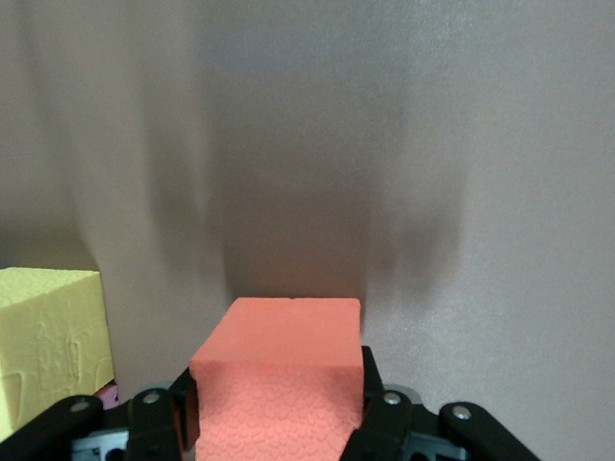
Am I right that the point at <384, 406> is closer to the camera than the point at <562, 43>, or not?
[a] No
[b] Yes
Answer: [b]
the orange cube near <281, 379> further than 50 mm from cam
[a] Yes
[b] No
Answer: [a]
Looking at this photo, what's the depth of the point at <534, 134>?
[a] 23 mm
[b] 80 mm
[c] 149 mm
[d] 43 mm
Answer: [c]
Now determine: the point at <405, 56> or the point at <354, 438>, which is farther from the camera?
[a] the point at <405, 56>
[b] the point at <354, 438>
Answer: [a]
